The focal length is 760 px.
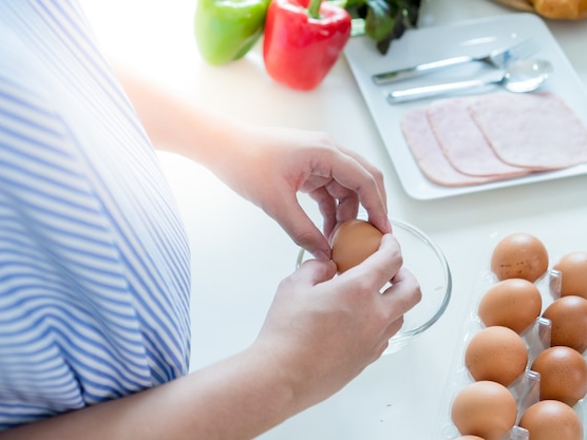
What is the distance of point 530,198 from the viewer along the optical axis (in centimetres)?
101

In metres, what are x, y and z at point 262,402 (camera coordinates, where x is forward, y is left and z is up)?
(0.57, 0.02, -0.14)

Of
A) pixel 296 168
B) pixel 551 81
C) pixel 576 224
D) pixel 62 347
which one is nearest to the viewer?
pixel 62 347

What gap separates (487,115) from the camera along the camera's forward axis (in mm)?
1104

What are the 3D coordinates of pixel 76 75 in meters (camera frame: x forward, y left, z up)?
(0.56, 0.16, 0.11)

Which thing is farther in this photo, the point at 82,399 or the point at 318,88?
the point at 318,88

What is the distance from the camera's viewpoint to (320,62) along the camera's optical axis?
115 cm

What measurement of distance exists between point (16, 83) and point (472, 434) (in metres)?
0.52

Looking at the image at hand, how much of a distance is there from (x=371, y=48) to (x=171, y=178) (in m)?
0.41

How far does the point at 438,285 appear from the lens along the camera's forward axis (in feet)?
2.81

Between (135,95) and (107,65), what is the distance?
0.18 meters

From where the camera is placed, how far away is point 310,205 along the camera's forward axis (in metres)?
0.99

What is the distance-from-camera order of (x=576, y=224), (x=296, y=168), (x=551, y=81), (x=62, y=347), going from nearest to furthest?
(x=62, y=347), (x=296, y=168), (x=576, y=224), (x=551, y=81)

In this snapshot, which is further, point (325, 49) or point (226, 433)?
point (325, 49)

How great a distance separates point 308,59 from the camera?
114 centimetres

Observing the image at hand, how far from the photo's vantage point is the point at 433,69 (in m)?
1.19

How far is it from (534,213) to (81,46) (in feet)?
2.10

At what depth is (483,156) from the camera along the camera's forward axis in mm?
1046

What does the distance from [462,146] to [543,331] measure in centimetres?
34

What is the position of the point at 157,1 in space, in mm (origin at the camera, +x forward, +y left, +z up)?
(1350, 241, 388)

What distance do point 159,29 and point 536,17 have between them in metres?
0.63

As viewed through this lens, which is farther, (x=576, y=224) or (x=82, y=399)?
(x=576, y=224)

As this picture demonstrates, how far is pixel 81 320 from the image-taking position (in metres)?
0.53
